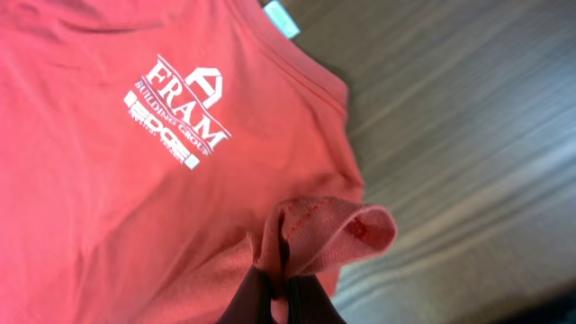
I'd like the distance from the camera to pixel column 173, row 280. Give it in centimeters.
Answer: about 33.8 centimeters
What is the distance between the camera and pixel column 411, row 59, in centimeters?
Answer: about 23.6 centimeters
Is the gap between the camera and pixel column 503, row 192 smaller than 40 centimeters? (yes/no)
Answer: yes
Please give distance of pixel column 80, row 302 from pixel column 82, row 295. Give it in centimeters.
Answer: about 1.3 centimeters
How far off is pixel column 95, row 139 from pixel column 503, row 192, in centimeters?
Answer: about 39.9 centimeters
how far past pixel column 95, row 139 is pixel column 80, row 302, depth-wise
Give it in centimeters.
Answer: about 6.8 centimeters
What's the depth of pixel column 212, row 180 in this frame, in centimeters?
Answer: about 29.6 centimeters
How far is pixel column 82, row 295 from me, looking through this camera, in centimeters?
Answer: about 37.7 centimeters
